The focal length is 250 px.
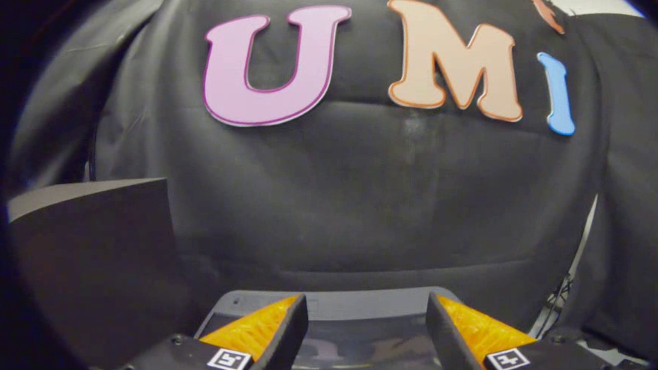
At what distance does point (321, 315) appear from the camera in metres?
0.285

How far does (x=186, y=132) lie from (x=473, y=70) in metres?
0.597

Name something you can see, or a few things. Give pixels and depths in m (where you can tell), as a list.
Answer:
- black cloth wall [367, 210]: 0.455 m
- grey panel [97, 255]

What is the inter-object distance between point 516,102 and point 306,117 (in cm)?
45.5

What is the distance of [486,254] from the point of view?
46.1 centimetres

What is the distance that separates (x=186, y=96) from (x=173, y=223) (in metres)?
0.316

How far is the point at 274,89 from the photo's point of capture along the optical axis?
41.5 cm

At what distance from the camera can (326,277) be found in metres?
0.483

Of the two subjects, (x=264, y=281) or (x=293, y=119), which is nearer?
(x=293, y=119)

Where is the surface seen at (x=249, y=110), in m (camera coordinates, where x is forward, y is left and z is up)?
(0.427, 0.154, 0.161)

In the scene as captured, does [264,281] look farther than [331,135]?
Yes

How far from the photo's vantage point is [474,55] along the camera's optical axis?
0.372m

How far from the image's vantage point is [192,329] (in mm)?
245

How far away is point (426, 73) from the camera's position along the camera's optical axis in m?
0.383

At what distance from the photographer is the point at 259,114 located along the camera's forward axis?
0.426 meters

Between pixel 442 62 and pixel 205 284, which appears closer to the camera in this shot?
pixel 442 62

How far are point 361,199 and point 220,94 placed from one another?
370mm

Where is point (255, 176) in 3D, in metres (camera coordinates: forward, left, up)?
(0.452, 0.139, 0.020)
